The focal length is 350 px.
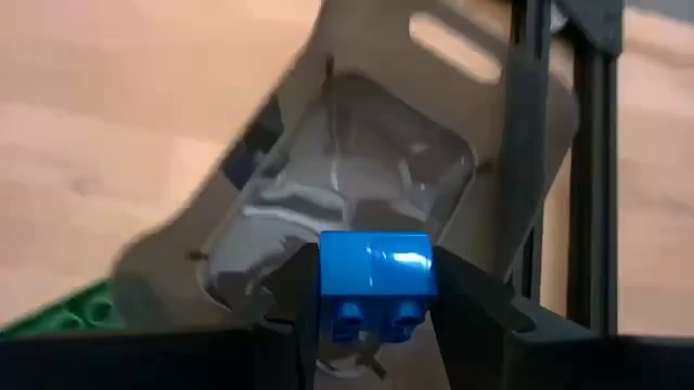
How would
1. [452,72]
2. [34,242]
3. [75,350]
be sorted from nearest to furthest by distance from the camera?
[75,350]
[34,242]
[452,72]

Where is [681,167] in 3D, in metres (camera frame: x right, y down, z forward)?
(0.260, -0.024, 0.270)

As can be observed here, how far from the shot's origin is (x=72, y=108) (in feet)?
0.71

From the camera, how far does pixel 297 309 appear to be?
2.51 inches

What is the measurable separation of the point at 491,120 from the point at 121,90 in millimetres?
251

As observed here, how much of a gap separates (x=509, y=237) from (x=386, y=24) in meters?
0.17

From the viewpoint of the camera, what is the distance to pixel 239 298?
205 millimetres

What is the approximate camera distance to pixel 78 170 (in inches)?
8.24

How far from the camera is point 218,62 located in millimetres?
235

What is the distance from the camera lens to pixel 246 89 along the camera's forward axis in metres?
0.23

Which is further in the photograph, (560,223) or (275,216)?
(560,223)

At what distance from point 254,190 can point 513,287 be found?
0.575 feet

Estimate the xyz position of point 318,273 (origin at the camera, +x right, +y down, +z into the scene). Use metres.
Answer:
(-0.007, 0.018, 0.085)

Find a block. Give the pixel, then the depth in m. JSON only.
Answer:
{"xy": [377, 278], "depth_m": 0.087}

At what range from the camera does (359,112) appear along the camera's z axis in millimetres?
238

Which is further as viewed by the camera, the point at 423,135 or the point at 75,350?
the point at 423,135

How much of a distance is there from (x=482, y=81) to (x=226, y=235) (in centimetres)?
20.9

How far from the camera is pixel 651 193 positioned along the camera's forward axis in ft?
0.86
